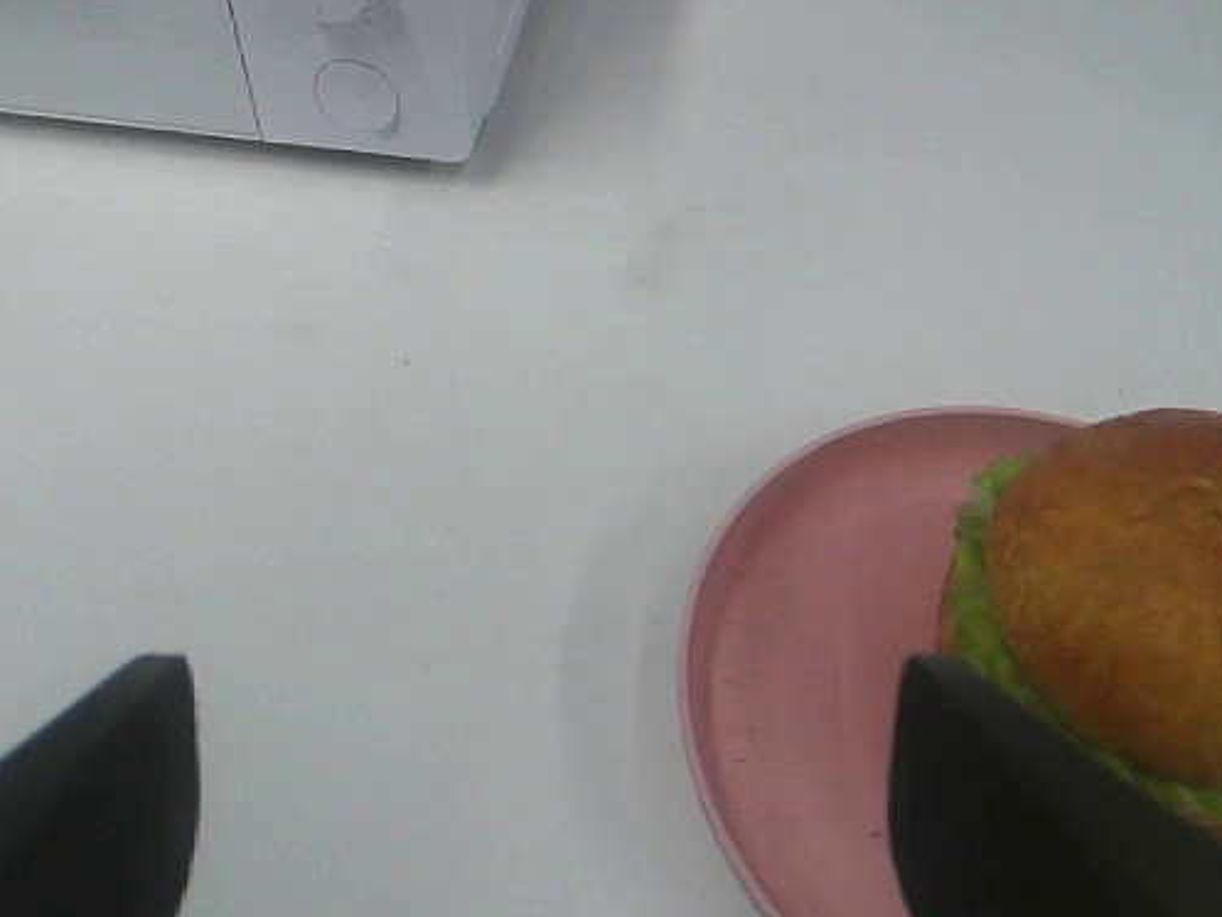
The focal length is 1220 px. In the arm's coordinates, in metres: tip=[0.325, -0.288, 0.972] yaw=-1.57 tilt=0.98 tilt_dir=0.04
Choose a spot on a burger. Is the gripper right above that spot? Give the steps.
Burger: at (1164, 618)
Spot straight below the gripper: below the picture
Offset right in the picture ≈ 0.123 m
Offset up in the picture ≈ 0.070 m
Picture right, in the arm's axes = (cos(yaw), sin(yaw)) = (cos(-1.57), sin(-1.57)) = (0.001, -1.000)
Picture up, in the arm's axes = (-sin(yaw), cos(yaw)) = (1.000, 0.001)
Move = offset right × picture right + offset up × picture up = 0.123 × (0.001, -1.000) + 0.070 × (1.000, 0.001) = (0.070, -0.123) m
Goal = tip + move = (0.325, -0.288) + (0.070, -0.123) = (0.395, -0.411) m
Length of the move = √(0.070² + (-0.123)²) = 0.142 m
Lined up (within 0.02 m)? 0.142 ≥ 0.02, so no
